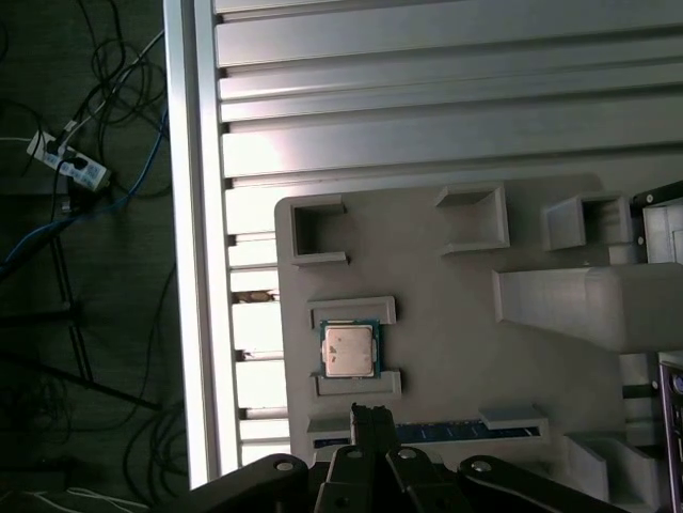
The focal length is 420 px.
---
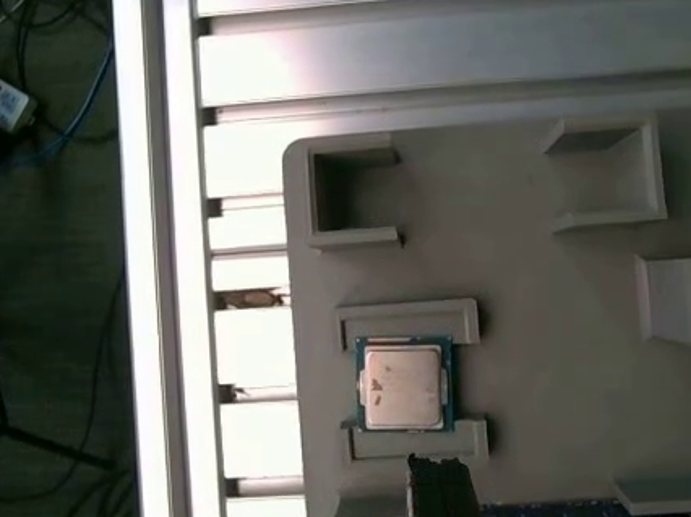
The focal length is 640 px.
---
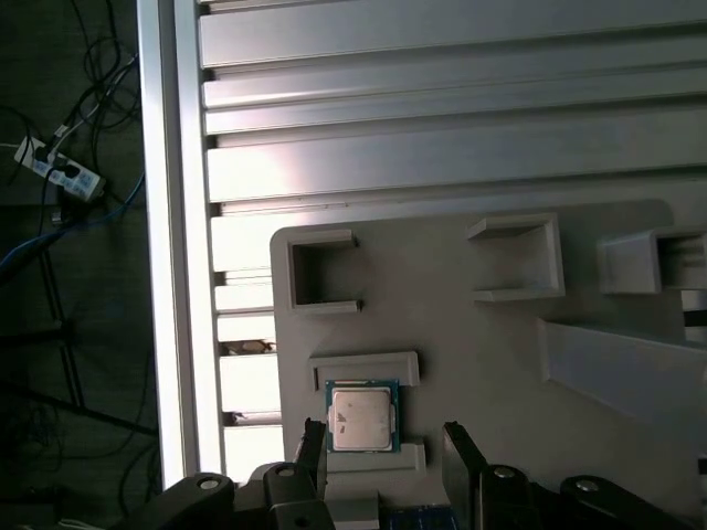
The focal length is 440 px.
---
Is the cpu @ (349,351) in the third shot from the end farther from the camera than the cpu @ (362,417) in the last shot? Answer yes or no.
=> Yes
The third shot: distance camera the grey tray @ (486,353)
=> ~23.4 cm
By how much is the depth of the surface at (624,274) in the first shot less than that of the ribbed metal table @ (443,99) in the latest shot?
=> 10.7 cm
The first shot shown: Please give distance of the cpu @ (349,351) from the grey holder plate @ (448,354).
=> ~6.6 cm
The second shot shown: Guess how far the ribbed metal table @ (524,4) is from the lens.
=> ~26.5 cm
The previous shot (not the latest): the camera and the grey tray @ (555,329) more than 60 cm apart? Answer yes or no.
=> No
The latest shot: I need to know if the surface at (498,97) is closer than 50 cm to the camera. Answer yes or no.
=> Yes
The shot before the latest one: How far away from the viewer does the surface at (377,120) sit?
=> ~27.4 cm
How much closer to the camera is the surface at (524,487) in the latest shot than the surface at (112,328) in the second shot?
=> 108.1 cm
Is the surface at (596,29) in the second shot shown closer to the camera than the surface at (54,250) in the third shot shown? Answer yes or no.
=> Yes
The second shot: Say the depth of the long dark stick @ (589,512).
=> ~24.4 cm
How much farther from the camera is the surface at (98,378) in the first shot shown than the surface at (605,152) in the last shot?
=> 92.2 cm
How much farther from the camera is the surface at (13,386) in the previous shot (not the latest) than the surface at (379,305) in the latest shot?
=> 96.4 cm
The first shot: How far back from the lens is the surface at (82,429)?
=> ~116.3 cm
